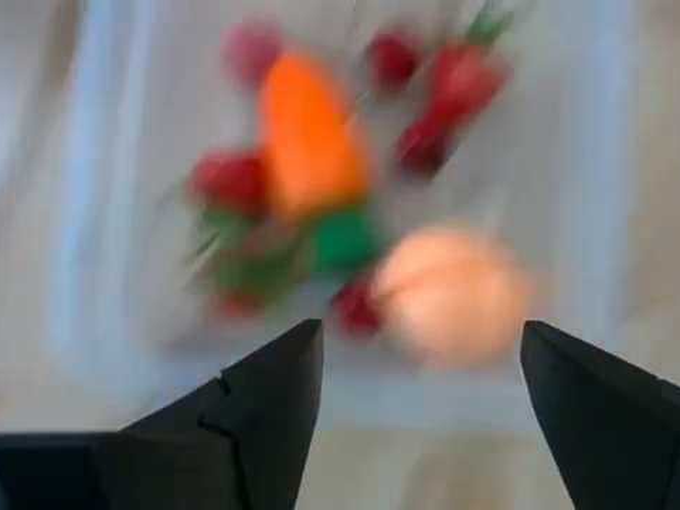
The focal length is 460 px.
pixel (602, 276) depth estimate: 19.5 cm
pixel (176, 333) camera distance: 20.9 cm
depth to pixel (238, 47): 19.3 cm
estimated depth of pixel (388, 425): 19.7 cm
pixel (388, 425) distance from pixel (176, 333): 10.2 cm
